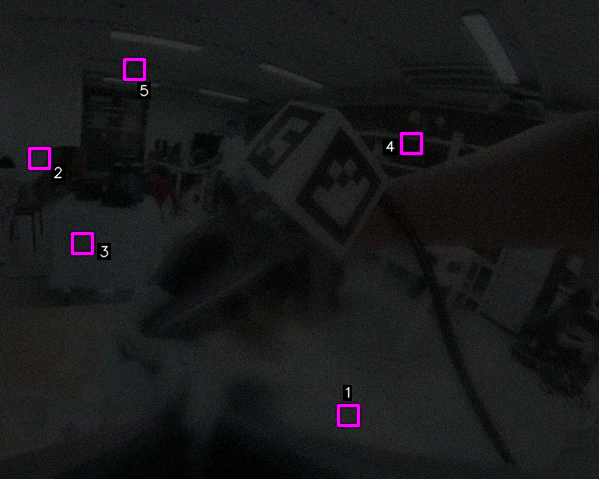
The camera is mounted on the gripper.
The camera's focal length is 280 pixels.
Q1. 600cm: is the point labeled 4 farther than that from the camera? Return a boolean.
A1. false

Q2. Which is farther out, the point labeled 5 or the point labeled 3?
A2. The more distant is the point labeled 5.

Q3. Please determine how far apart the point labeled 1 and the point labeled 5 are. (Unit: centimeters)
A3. About 558.8cm apart.

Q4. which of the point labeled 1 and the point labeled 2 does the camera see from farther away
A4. The point labeled 2 is the more distant one.

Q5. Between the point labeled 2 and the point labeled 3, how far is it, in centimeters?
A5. Estimated: 363.9cm.

